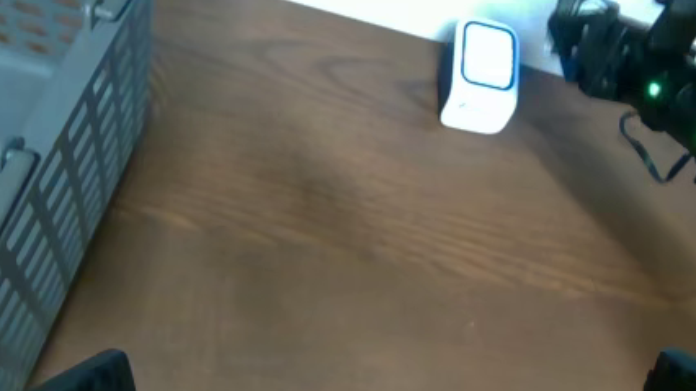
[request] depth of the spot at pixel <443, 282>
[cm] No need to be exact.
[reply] 57 centimetres
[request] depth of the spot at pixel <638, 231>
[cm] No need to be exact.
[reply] 67 centimetres
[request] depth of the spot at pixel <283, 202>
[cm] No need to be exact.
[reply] 57 centimetres
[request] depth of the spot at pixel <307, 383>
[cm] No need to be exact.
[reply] 49 centimetres
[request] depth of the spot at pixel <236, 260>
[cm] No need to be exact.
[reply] 53 centimetres
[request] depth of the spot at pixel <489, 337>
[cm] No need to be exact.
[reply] 55 centimetres
